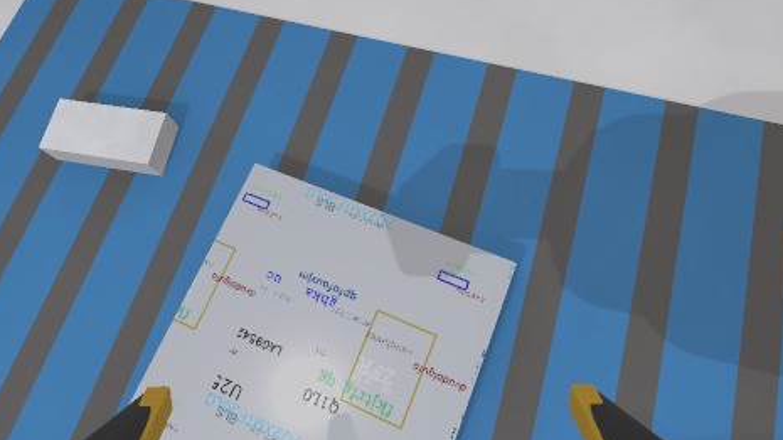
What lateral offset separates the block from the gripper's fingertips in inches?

left: 5

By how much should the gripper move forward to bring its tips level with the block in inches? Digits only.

7

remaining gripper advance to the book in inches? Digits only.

3

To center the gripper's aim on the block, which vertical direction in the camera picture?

up

